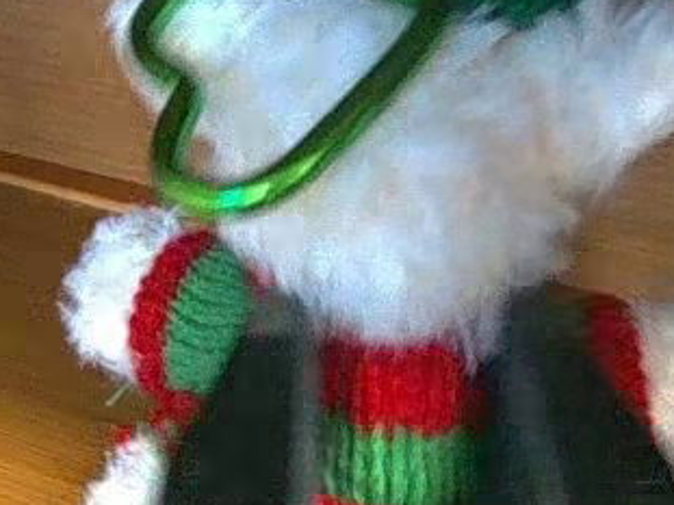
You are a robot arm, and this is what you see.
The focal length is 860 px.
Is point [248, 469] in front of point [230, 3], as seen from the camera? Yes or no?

Yes

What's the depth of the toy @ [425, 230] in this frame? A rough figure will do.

~97 mm

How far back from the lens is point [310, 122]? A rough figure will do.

~98 mm

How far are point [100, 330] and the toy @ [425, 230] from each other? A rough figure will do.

~48 mm

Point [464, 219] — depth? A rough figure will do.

~97 mm

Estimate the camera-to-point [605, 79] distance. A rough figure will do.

~98 mm

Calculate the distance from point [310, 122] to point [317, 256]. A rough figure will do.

~16 mm

